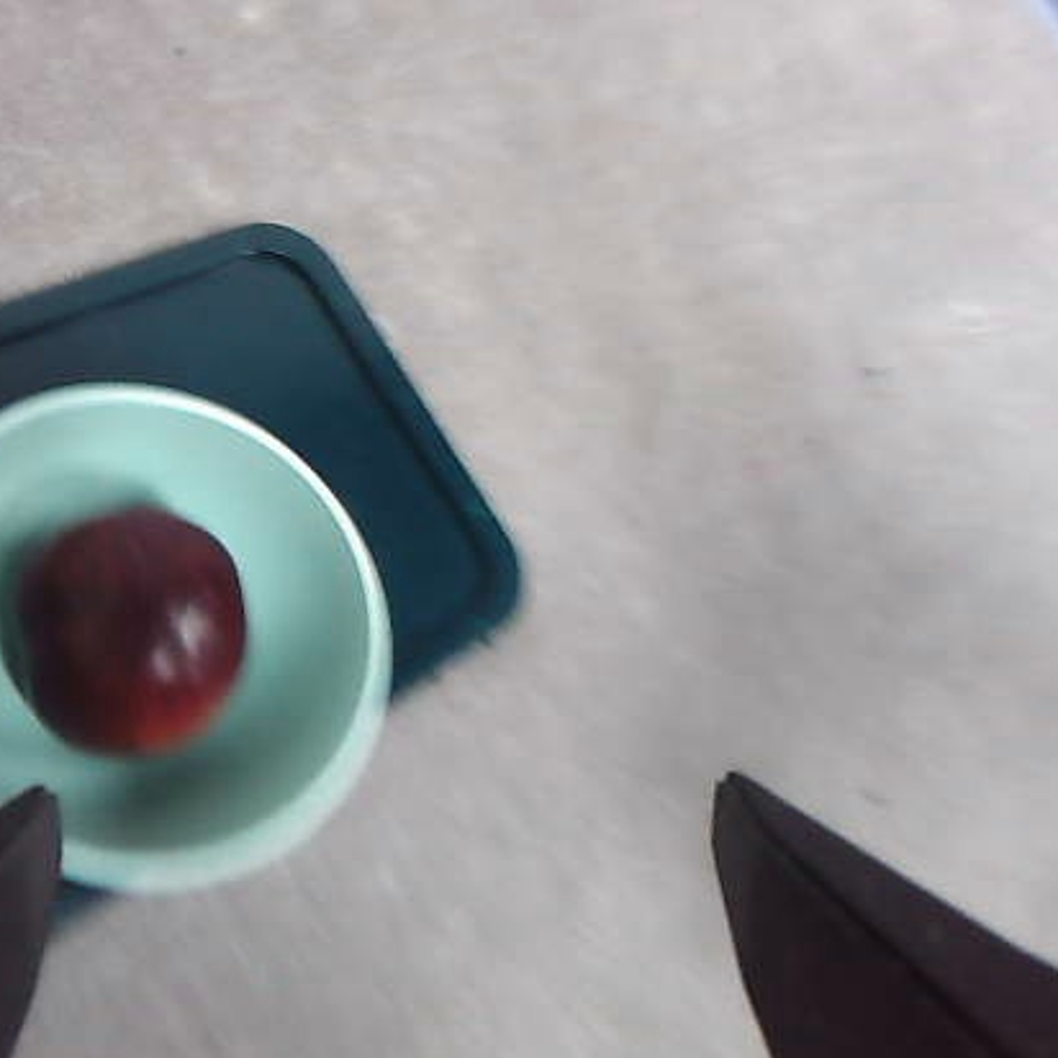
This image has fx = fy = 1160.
The plum: how wide (inches)? Number only. 2.1
Estimate the distance from the camera to the plum. [inches] Number only. 11.2
